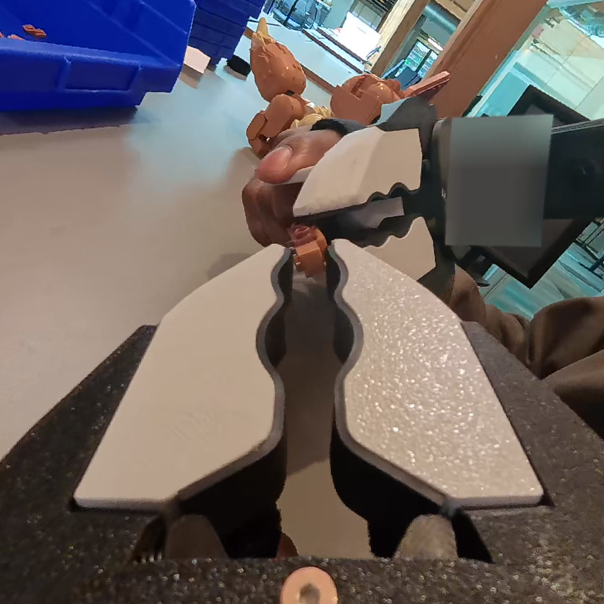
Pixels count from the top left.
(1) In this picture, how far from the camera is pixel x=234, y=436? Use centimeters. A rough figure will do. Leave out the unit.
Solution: 7
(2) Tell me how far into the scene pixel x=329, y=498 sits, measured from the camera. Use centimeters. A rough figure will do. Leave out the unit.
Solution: 21
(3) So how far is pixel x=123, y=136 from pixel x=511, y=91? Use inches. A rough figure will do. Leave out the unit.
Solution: 214
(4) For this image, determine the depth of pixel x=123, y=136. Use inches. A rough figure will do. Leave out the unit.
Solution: 14
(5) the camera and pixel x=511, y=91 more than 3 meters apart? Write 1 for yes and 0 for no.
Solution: 1
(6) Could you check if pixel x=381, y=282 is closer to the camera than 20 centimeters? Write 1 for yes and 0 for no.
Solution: 1
